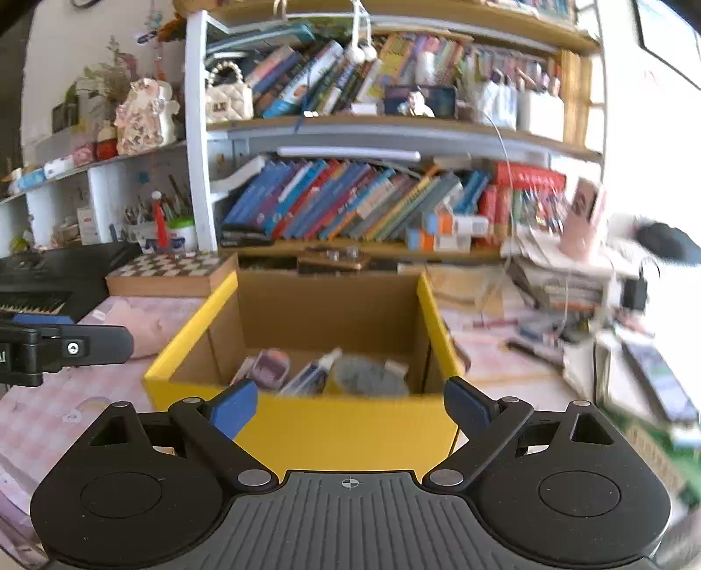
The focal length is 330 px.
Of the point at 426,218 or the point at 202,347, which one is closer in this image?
the point at 202,347

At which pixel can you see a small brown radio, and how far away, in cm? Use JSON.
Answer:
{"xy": [332, 259], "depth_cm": 60.2}

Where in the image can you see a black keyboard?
[39, 280]

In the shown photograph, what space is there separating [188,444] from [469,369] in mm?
388

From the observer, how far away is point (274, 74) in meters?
0.574

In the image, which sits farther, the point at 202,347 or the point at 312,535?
the point at 202,347

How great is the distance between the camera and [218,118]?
57.1cm

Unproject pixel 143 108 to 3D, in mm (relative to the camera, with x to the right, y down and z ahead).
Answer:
(-467, -434, 522)

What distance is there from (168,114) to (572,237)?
2.964ft

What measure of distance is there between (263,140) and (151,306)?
1.788ft

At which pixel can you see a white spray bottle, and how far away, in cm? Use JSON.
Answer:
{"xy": [316, 373], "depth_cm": 35.2}

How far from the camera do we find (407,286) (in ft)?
1.278

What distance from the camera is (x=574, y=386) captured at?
34.1cm

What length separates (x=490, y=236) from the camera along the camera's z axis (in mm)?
712

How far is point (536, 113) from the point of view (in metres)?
0.519

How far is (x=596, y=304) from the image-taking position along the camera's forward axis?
49.4cm

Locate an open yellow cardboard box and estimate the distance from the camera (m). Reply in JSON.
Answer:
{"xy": [350, 430], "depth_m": 0.213}

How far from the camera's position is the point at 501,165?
68.6 centimetres

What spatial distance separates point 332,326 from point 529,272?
0.389 metres

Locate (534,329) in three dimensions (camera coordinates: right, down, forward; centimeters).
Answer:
(29.6, 4.2, 47.4)

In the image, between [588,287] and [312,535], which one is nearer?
[312,535]
